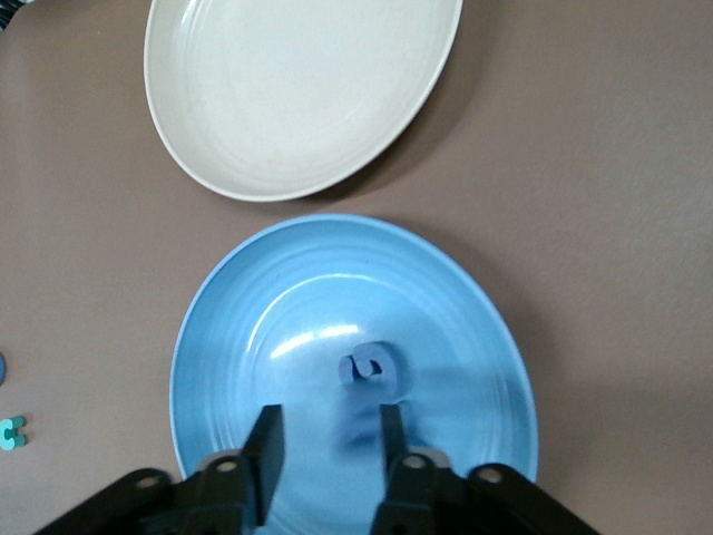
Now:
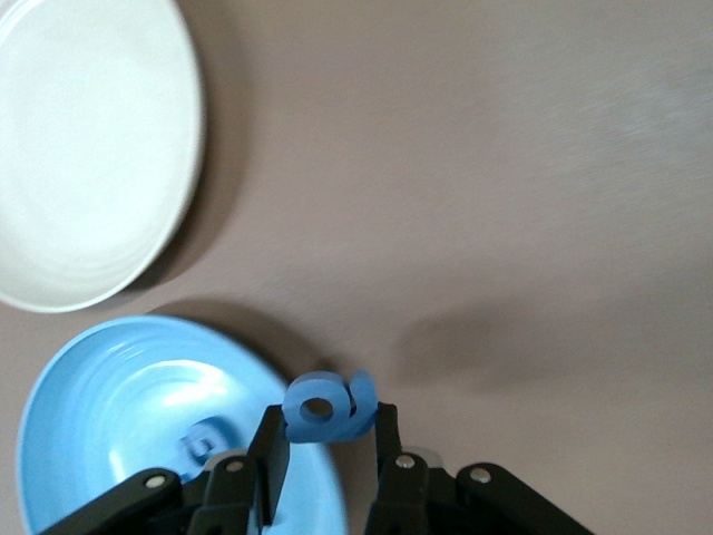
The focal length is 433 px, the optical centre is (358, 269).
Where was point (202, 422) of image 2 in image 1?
[372, 344]
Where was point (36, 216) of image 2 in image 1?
[238, 115]
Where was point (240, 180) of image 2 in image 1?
[466, 103]
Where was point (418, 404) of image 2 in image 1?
[623, 363]
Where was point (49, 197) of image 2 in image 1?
[256, 98]
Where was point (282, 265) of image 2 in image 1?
[495, 195]
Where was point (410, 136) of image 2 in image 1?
[680, 77]
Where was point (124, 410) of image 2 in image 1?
[284, 316]
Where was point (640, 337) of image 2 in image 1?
out of view
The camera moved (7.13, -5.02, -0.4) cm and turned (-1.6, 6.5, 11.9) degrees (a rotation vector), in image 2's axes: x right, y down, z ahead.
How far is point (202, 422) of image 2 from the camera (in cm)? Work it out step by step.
Same point in image 1: (372, 344)
Lens distortion: small
With the camera's turn undone = (372, 344) rotated by (1.6, -6.5, -11.9) degrees = (337, 332)
Disparity in x = 337 - 202 = 135 px
Pixels from centre = 337 - 358 = -21 px
Depth = (focal length × move right - pixels from centre × move ahead) / disparity = (433 × 7.13 - (-21) × (-0.4)) / 135 = (3087.29 - 8.4) / 135 = 3078.89 / 135 = 22.8 cm
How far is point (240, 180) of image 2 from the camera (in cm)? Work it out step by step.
Same point in image 1: (466, 103)
Lens distortion: small
With the camera's turn undone = (466, 103) rotated by (1.6, -6.5, -11.9) degrees = (379, 78)
Disparity in x = 379 - 240 = 139 px
Pixels from centre = 379 - 358 = 21 px
Depth = (focal length × move right - pixels from centre × move ahead) / disparity = (433 × 7.13 - 21 × (-0.4)) / 139 = (3087.29 - (-8.4)) / 139 = 3095.69 / 139 = 22.3 cm
